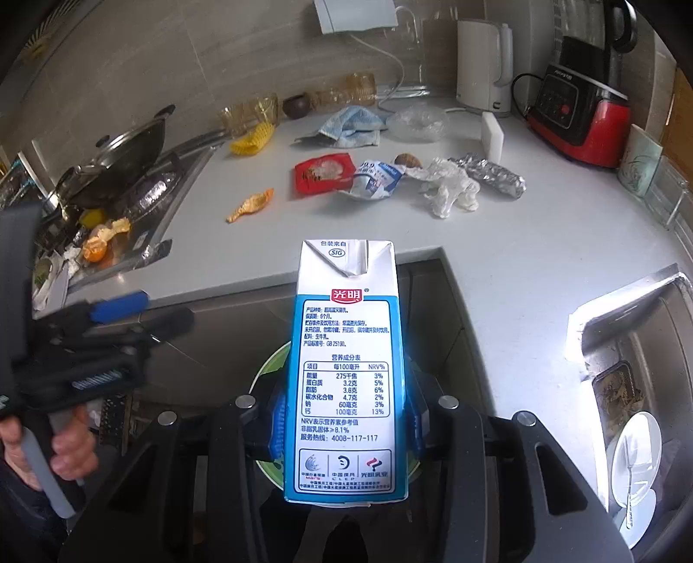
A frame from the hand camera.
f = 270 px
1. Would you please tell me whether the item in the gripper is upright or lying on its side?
Upright
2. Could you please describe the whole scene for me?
This is a kitchen with a pale L-shaped counter, a stove with a wok on the left and a metal sink on the right. A gripper in the foreground holds a blue-and-white carton, and another gripper-like device is held by a hand on the left. Crumpled wrappers, a piece of orange peel, a white kettle and a red-and-black blender are on the counter.
3. Check if the spot at pixel (430, 310) is closer to camera than the spot at pixel (471, 119).
Yep.
4. How far apart, point to point, are the spot at pixel (305, 272) and the spot at pixel (508, 307)?
Approximately 197 mm.
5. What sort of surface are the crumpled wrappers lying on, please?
They are lying on a pale, smooth kitchen counter.
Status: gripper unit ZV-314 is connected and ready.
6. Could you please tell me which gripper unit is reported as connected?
The connected gripper unit is ZV-314.
7. How distant is the blue-and-white milk carton @ (347, 368) from the foil roll @ (490, 176)?
Approximately 359 mm.
